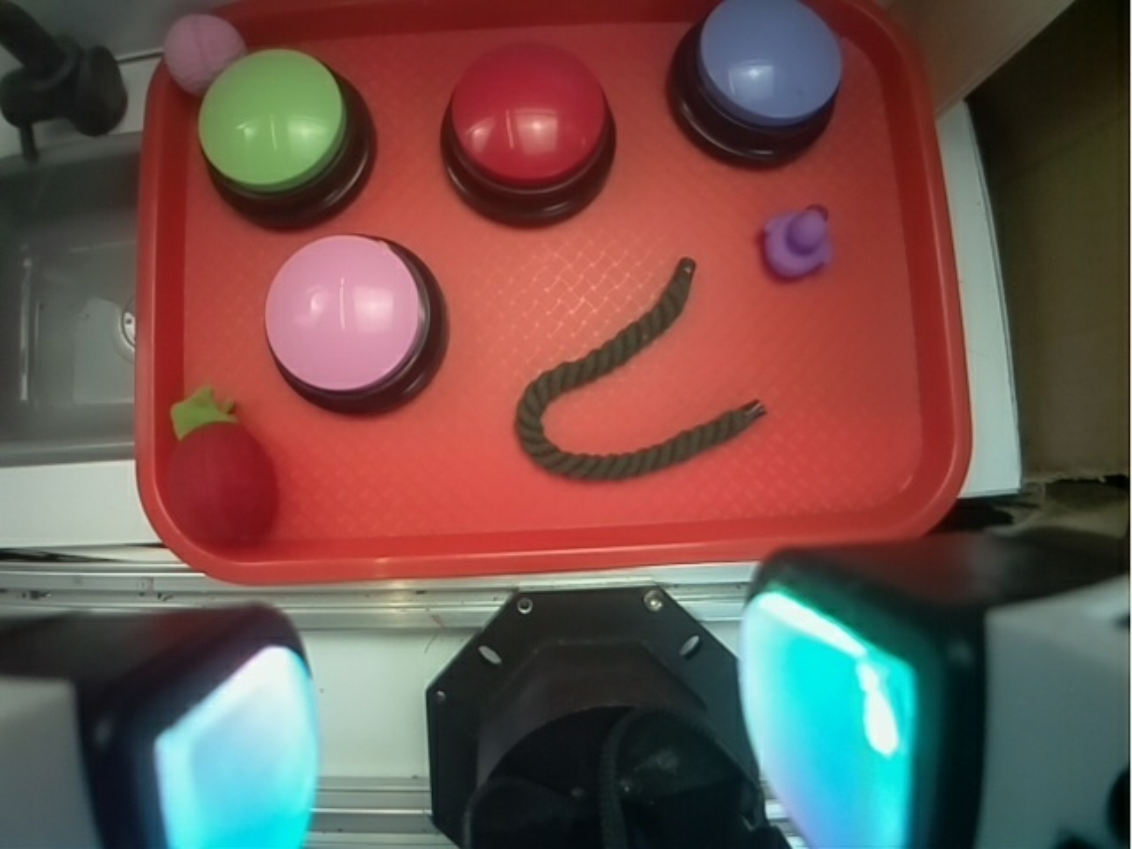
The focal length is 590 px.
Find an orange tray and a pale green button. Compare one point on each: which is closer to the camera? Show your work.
Orange tray: pixel (427, 490), depth: about 28.5 cm
Pale green button: pixel (273, 114), depth: about 25.7 cm
Depths: 25.7 < 28.5
Closer: pale green button
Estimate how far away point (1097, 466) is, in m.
0.26
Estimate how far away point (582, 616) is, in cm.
26.7
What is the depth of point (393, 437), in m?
0.29
